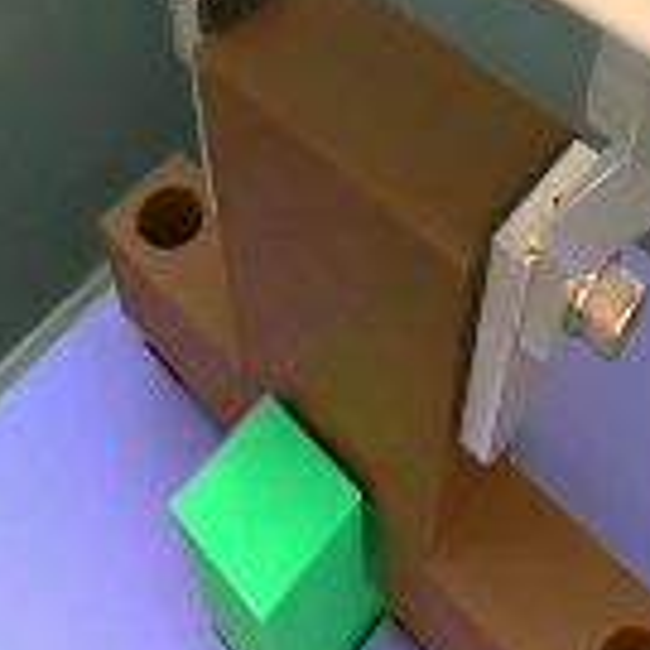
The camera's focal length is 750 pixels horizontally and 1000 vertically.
**Question:** The spot at pixel <618, 532> from the spot at pixel <12, 493>, distance? In mm, please.
**Answer:** About 181 mm

**Question:** Report the point-to-point distance between the spot at pixel <180, 503> and the spot at pixel <416, 469>. In mm, please.
**Answer:** About 52 mm

**Question:** Estimate the distance from the camera to the spot at pixel <618, 532>. In mm, please.
**Answer:** About 209 mm

**Question:** Is the spot at pixel <493, 560> further away from the camera than the spot at pixel <426, 459>? Return a boolean.
**Answer:** True

